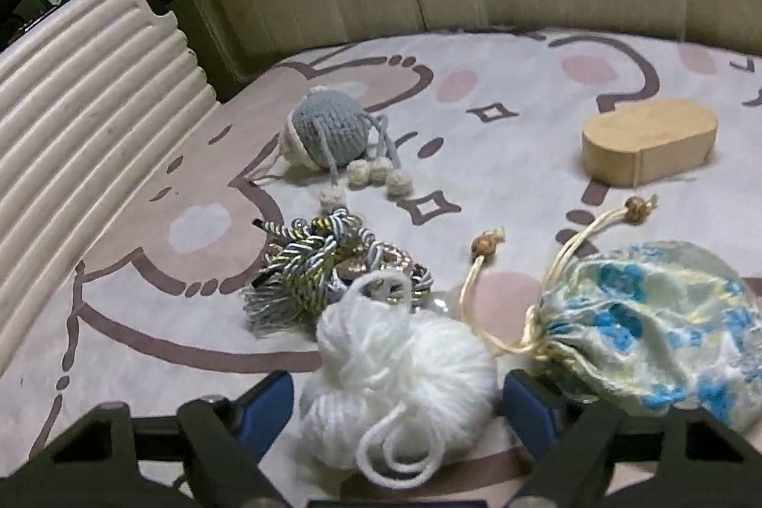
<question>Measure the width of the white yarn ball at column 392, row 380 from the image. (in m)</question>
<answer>0.054 meters wide.</answer>
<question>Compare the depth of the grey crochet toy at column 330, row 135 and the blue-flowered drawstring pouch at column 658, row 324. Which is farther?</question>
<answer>It's the grey crochet toy.</answer>
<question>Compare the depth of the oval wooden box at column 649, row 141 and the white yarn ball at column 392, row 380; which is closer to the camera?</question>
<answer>Looks like the white yarn ball.</answer>
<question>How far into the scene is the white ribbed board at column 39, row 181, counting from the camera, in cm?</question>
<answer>Maybe 29.9 centimeters.</answer>
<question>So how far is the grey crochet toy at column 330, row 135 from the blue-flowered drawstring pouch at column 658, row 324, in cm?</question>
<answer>About 20.6 centimeters.</answer>
